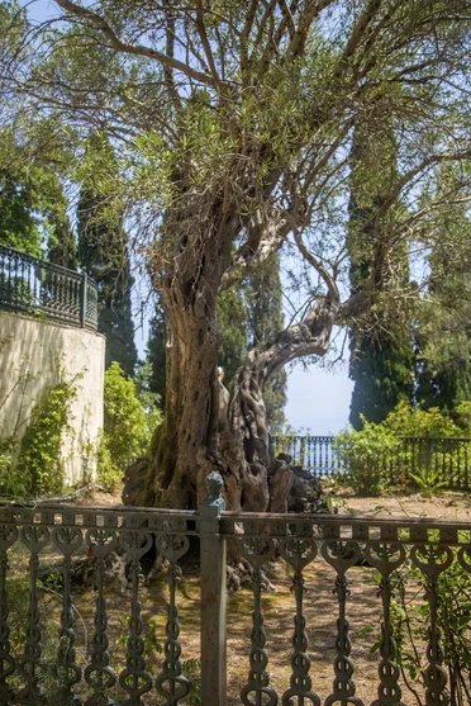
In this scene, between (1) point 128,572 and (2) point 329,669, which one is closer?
(2) point 329,669

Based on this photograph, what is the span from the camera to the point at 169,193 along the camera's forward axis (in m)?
5.37

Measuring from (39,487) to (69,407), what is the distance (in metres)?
1.71

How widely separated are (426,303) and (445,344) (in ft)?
4.30

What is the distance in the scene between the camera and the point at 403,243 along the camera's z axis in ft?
35.1

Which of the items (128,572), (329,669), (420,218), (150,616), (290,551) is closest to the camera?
(290,551)

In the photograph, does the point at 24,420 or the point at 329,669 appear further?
the point at 24,420

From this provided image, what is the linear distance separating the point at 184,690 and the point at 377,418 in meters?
22.1

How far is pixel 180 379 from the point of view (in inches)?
313

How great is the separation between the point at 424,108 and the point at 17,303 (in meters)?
8.14

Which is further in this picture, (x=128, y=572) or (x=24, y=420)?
(x=24, y=420)

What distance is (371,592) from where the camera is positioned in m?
7.61

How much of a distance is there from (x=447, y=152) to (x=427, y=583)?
6.36 metres

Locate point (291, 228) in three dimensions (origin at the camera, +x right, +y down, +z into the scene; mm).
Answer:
(653, -1437, 8215)

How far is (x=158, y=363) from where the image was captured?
24882 millimetres

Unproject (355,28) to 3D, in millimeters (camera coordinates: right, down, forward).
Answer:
(1115, -3020, 6624)

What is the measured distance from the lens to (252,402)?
8.70 metres

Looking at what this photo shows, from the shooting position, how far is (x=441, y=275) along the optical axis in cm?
1096

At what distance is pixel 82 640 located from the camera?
5341mm

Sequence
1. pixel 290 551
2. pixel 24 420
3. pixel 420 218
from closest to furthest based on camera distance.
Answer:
pixel 290 551
pixel 420 218
pixel 24 420

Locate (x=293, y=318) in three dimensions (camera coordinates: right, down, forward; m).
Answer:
(0.74, -0.44, 9.05)

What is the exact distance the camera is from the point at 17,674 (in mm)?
3606

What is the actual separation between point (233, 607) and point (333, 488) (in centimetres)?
1112
